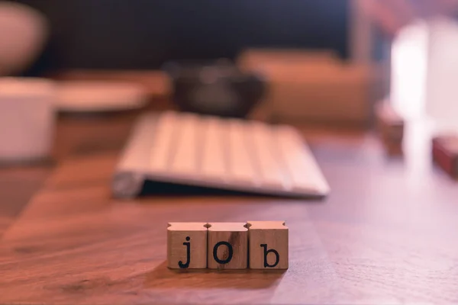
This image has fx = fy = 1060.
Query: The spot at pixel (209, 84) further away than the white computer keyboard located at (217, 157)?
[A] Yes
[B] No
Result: [A] Yes
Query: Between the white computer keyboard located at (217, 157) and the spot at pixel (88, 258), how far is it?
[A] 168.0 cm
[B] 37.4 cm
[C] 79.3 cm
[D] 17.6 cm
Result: [D] 17.6 cm
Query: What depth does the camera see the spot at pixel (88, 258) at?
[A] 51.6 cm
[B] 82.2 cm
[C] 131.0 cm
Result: [A] 51.6 cm
